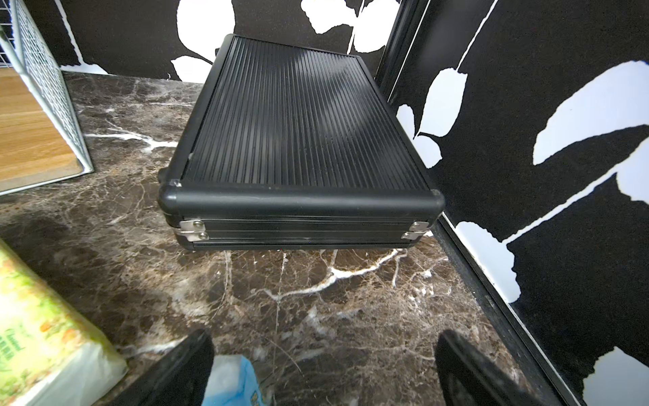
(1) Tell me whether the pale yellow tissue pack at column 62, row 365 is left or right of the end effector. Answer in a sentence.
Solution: Compared with the jaws, the pale yellow tissue pack at column 62, row 365 is off to the left.
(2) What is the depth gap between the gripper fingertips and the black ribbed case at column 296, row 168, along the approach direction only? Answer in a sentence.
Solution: Along where the gripper points, the separation between its tips and the black ribbed case at column 296, row 168 is 10.3 cm.
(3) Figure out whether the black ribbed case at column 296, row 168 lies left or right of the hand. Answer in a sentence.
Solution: With the gripper as reference, the black ribbed case at column 296, row 168 sits to the left.
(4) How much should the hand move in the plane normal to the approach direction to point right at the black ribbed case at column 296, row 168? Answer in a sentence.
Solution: In the gripper's own frame, pointing the fingers straight at the black ribbed case at column 296, row 168 calls for a shift of 2.0 cm to the left and 3.7 cm up.
